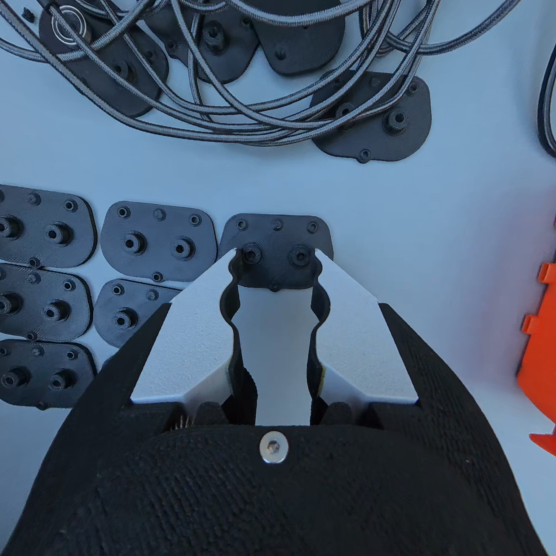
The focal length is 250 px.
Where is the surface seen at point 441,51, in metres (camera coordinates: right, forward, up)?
(0.076, 0.115, 0.106)

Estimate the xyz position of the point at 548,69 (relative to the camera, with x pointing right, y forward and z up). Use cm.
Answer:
(14.5, 13.3, 11.2)

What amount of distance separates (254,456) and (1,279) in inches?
8.03

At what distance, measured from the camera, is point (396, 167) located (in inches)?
5.98

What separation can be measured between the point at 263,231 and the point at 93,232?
105 mm

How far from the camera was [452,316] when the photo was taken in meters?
0.167

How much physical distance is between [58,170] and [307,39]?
0.163 m

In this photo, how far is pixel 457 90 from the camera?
14.5cm

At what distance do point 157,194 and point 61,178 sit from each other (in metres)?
0.059

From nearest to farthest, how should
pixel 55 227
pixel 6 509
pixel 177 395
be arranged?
pixel 177 395 < pixel 55 227 < pixel 6 509

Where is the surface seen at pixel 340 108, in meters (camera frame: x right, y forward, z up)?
(0.035, 0.139, 0.095)

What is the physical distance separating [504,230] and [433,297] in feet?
0.196

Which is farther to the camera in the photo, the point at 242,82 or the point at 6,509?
the point at 6,509

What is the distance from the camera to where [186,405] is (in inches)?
2.50

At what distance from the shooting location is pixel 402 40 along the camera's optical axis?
13.0cm

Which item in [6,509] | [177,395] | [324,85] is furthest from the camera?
[6,509]

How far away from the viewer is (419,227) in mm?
158

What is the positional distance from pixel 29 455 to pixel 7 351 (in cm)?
8.0

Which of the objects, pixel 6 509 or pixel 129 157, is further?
pixel 6 509

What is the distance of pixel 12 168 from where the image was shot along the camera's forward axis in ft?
0.490

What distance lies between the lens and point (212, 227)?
0.504 ft

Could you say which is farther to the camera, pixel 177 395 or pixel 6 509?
pixel 6 509

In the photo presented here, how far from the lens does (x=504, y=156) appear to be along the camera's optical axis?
0.151 m
